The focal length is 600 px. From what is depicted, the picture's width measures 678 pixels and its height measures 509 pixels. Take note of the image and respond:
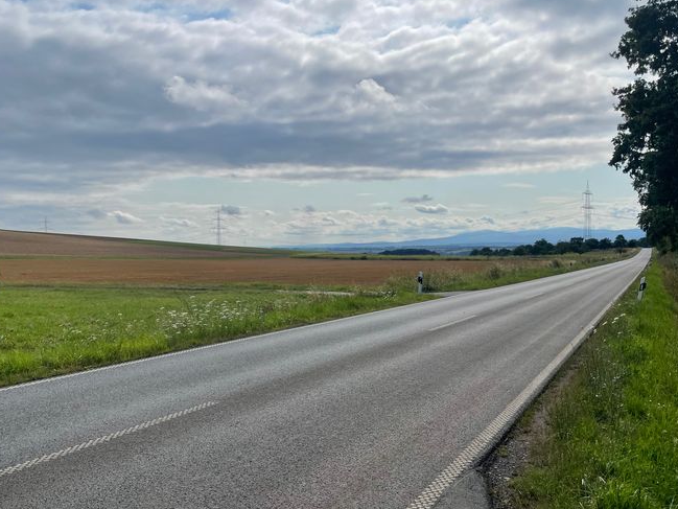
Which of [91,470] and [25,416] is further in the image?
[25,416]

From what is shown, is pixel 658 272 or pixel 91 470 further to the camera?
pixel 658 272

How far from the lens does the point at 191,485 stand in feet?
15.1

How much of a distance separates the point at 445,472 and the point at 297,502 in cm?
146

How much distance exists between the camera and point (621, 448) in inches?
213

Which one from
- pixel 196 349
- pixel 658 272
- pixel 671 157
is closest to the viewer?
pixel 196 349

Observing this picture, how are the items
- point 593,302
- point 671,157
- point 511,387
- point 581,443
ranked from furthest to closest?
point 671,157, point 593,302, point 511,387, point 581,443

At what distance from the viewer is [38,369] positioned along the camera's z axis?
8.98 metres

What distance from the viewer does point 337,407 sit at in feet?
23.4

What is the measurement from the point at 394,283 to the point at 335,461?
24345 millimetres

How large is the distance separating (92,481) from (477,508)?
9.87ft

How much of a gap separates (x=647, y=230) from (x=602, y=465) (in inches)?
2002

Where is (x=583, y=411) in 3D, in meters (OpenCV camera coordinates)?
(2.70, 1.74, 6.77)

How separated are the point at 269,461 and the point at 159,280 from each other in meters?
43.2

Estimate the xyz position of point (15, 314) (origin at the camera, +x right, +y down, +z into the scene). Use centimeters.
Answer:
(-1122, 207, 2016)

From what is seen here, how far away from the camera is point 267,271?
2439 inches

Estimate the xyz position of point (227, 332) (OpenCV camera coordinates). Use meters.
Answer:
(-2.50, 1.75, 13.21)

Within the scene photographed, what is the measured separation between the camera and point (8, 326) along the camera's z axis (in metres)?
16.1

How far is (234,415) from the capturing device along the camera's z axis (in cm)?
661

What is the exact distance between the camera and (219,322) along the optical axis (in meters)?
14.6

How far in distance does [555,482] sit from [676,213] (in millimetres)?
31947

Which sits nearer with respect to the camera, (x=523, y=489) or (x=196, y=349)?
(x=523, y=489)

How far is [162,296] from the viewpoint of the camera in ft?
107
